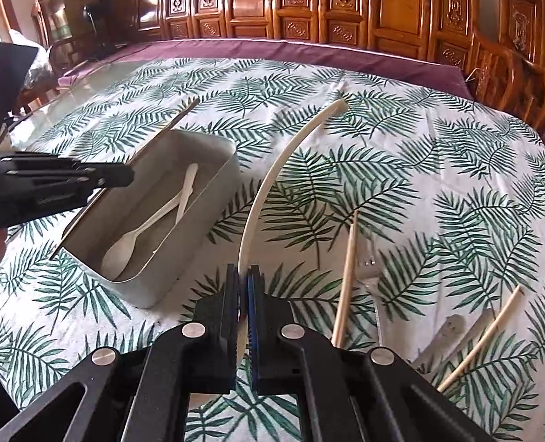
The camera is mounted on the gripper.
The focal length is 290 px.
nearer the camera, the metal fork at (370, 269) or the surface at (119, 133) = metal fork at (370, 269)
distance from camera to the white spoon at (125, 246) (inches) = 10.9
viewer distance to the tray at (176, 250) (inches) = 9.9
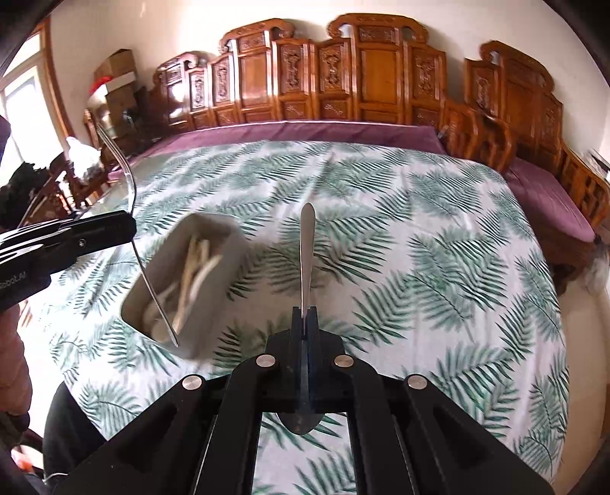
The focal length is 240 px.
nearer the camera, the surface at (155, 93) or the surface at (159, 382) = surface at (159, 382)
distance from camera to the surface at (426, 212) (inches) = 14.6
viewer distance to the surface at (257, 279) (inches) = 12.5
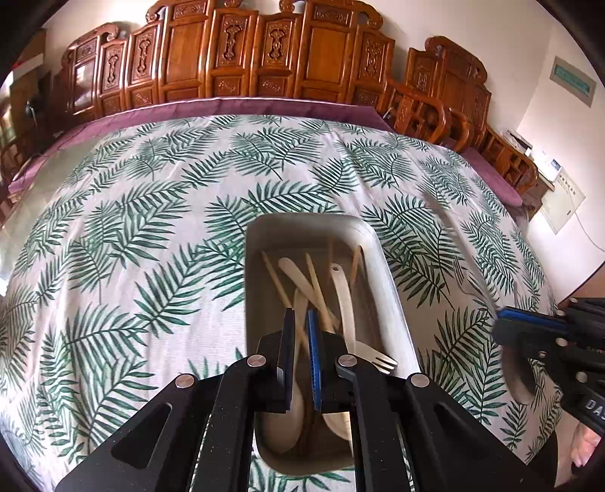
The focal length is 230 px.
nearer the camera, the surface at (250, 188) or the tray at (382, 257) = tray at (382, 257)
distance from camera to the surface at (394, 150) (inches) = 18.6
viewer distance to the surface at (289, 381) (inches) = 3.0
